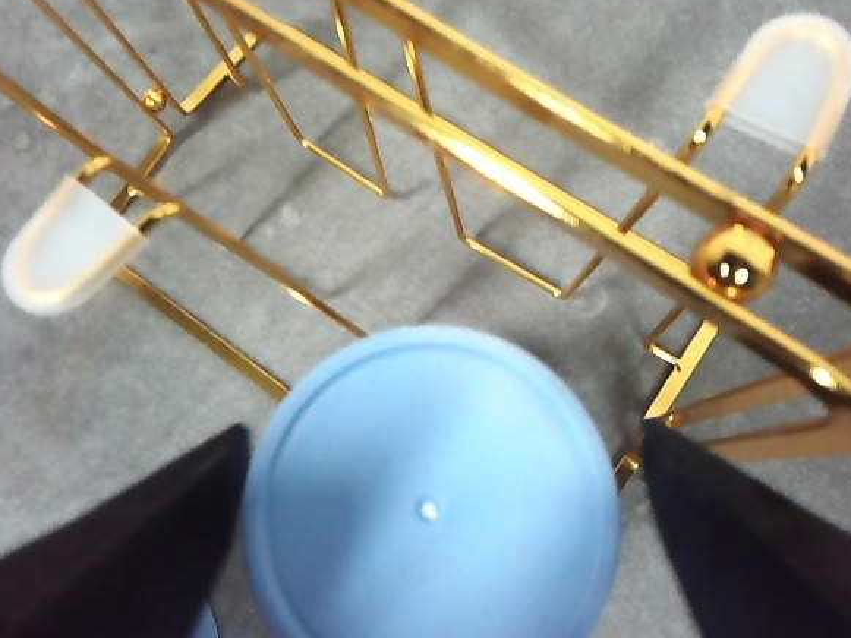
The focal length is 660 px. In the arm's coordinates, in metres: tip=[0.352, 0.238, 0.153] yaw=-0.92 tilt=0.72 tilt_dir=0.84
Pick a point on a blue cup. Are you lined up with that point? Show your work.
Blue cup: pixel (431, 488)
Spot straight below the gripper: (450, 443)
Gap right in the image ≈ 0.001 m
Gap up in the image ≈ -0.008 m
Image right, in the arm's axes = (cos(yaw), sin(yaw)) = (cos(-0.92), sin(-0.92)) = (0.606, -0.796)
Image up, in the arm's axes = (-sin(yaw), cos(yaw)) = (0.796, 0.606)
Move = gap right × image right + gap up × image up = 0.001 × (0.606, -0.796) + (-0.008) × (0.796, 0.606) = (-0.006, -0.006) m
Goal = tip + move = (0.352, 0.238) + (-0.006, -0.006) = (0.346, 0.232) m
Length of the move = √((-0.006)² + (-0.006)²) = 0.008 m
Lined up (within 0.02 m)? 0.008 < 0.02, so yes
